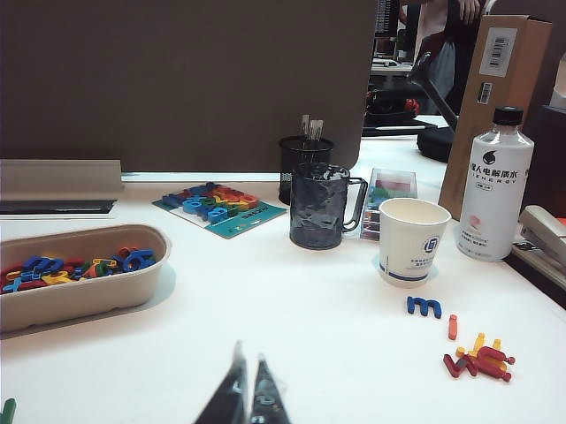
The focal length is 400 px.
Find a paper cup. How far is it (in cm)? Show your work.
Location: (408, 240)
Edges: (415, 199), (415, 286)
Size in the image = 286 - 199 = 87 px
Real size ≈ 10.1 cm
Distance = focal length · real size / size in the image = 400 · 10.1 / 87 = 46.4 cm
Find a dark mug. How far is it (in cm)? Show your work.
Location: (319, 185)
Edges: (320, 249), (332, 165)
Size in the image = √((332 - 320)² + (249 - 165)²) = 85 px
Real size ≈ 11.3 cm
Distance = focal length · real size / size in the image = 400 · 11.3 / 85 = 53.2 cm
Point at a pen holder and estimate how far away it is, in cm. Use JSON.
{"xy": [297, 149], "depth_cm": 62.4}
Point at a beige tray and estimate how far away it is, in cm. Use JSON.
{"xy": [51, 304], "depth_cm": 35.6}
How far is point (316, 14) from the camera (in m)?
0.638
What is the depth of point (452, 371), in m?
0.339
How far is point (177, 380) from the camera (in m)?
0.323
